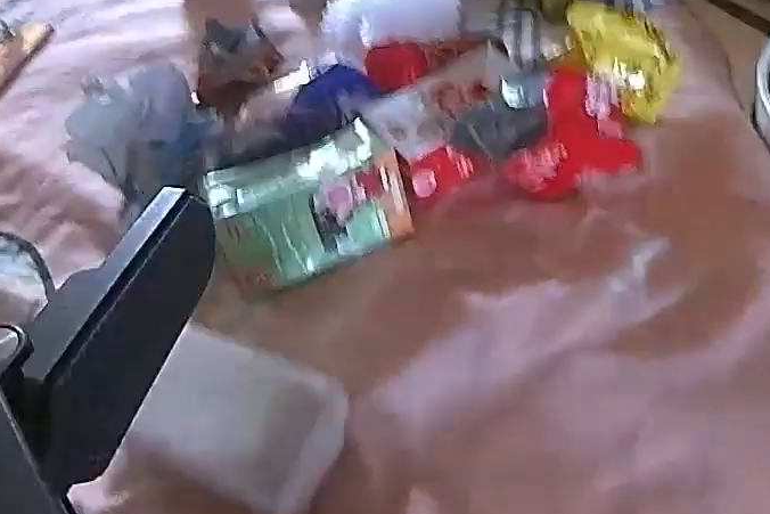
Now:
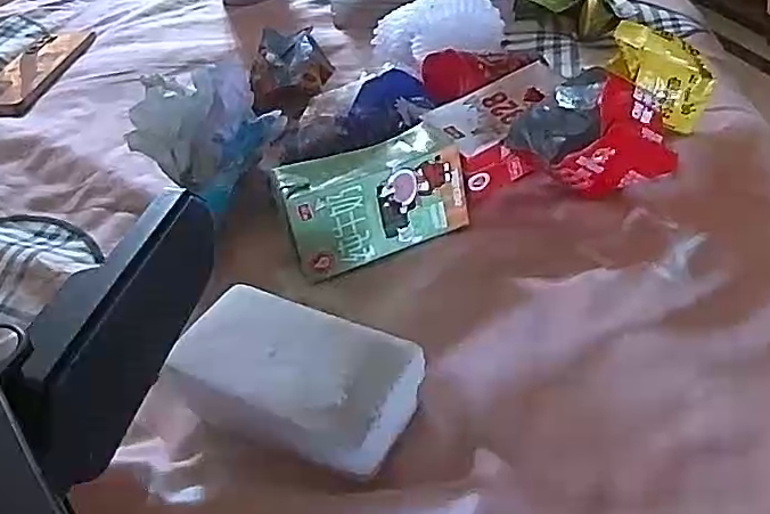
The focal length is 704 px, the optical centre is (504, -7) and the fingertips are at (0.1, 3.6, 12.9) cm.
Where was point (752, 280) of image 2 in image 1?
[716, 293]
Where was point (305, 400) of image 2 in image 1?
[223, 449]
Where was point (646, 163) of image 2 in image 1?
[604, 159]
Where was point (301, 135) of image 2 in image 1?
[237, 138]
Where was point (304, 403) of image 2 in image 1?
[222, 452]
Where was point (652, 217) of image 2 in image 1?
[610, 220]
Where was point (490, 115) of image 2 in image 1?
[436, 110]
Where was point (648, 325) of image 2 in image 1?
[601, 346]
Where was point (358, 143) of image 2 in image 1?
[295, 145]
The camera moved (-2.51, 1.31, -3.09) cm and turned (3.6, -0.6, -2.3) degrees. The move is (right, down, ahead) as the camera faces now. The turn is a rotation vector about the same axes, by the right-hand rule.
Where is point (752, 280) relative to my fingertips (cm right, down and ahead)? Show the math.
In image 1: (716, 293)
Lens distortion: significant, but it mostly cancels in the depth
Without the rotation = (716, 293) rotated by (-3.6, 0.6, 2.3) degrees = (717, 357)
Shift in y = 357 - 280 = 77 px
Pixels from centre = 357 - (-7) = 364 px
Depth = (focal length * move down - pixels from centre * move ahead) / shift = (704 * 1.31 - 364 * (-3.09)) / 77 = (922.24 - (-1124.76)) / 77 = 2047 / 77 = 26.6 cm
Right of the camera: about 10.4 cm
Down from the camera: about 12.1 cm
From the fingertips = (right, down, depth) - fingertips = (10.4, 12.1, 26.6) - (0.1, 3.6, 12.9) = (10.3, 8.5, 13.7) cm
Is that point where the fingertips would close? no
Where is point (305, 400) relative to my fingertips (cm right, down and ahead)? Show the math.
In image 1: (223, 449)
Lens distortion: too large to triangulate
Estimated depth: about 18.8 cm
Right of the camera: about -6.2 cm
Down from the camera: about 12.8 cm
From the fingertips = (right, down, depth) - fingertips = (-6.2, 12.8, 18.8) - (0.1, 3.6, 12.9) = (-6.3, 9.2, 5.9) cm
Is that point where the fingertips would close? no
